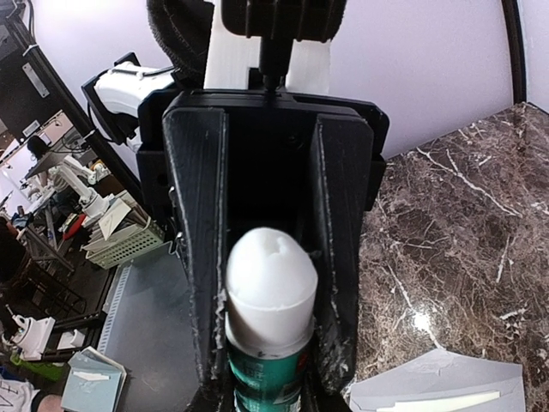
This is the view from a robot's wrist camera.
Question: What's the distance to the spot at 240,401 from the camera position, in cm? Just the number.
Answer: 8.0

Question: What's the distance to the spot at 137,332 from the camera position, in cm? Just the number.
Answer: 56.9

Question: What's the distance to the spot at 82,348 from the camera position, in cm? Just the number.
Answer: 60.0

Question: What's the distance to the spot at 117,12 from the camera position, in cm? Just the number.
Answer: 43.6

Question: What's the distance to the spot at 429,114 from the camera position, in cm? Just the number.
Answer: 58.7

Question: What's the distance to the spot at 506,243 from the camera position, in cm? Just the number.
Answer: 34.0

